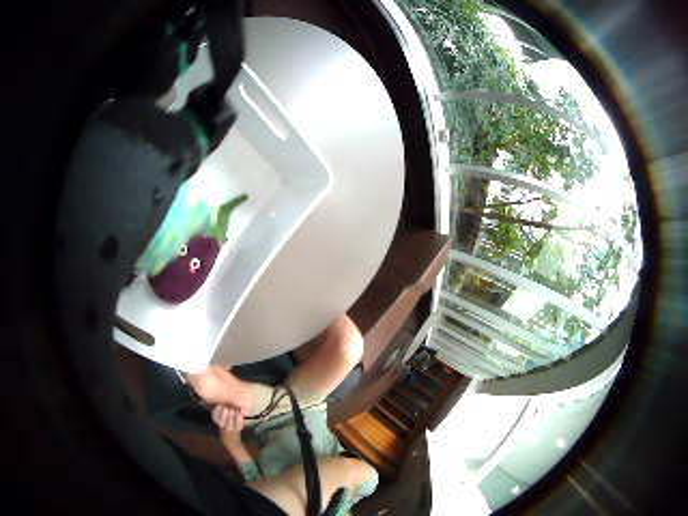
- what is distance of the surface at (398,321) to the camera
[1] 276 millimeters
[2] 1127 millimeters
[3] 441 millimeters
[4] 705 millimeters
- [2] 1127 millimeters
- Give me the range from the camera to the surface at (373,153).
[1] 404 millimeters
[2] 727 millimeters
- [1] 404 millimeters
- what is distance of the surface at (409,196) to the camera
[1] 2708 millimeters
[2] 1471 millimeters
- [2] 1471 millimeters
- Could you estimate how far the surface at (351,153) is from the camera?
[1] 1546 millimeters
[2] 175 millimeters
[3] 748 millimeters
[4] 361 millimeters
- [4] 361 millimeters
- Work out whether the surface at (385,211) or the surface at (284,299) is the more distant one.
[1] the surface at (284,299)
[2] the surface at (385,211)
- [2] the surface at (385,211)
